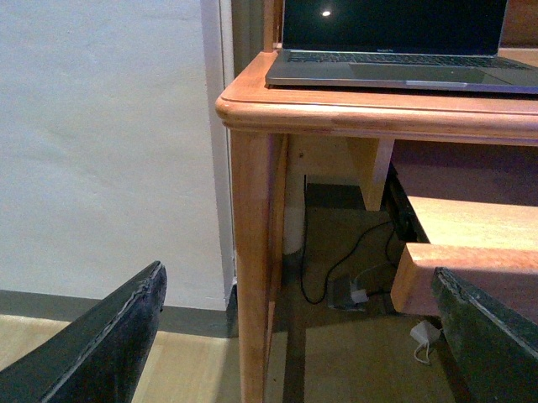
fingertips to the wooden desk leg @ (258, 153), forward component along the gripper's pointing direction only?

Around 21.9 centimeters to go.

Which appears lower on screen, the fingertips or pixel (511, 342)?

Pixel (511, 342) is lower in the shot.

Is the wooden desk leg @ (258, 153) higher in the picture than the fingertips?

Yes.

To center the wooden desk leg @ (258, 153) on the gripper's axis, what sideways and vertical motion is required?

Move the gripper 1.8 centimeters left and 4.5 centimeters down.

